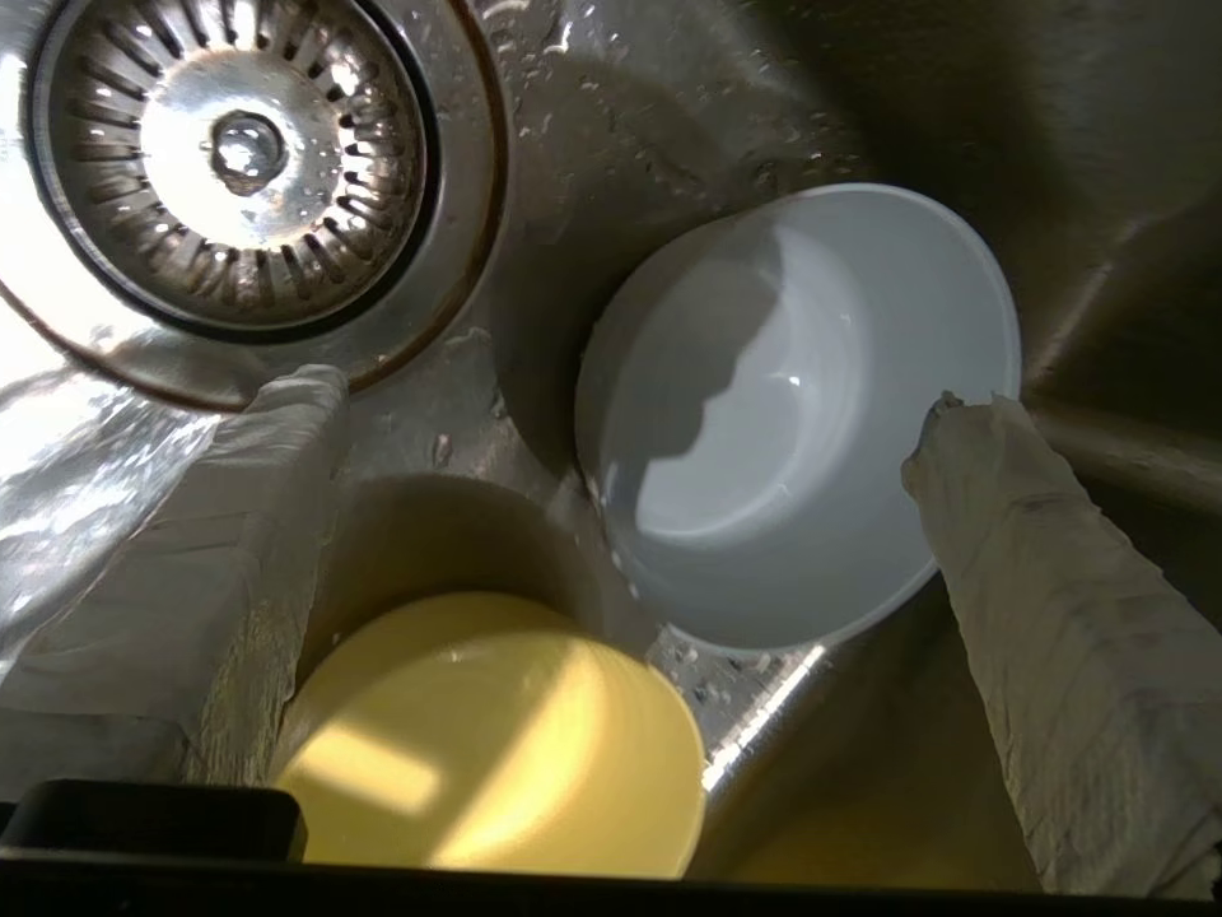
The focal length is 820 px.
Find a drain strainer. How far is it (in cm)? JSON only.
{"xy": [231, 158], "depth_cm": 18.7}
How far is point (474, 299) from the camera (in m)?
0.214
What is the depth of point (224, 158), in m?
0.187
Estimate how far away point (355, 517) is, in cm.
22.0
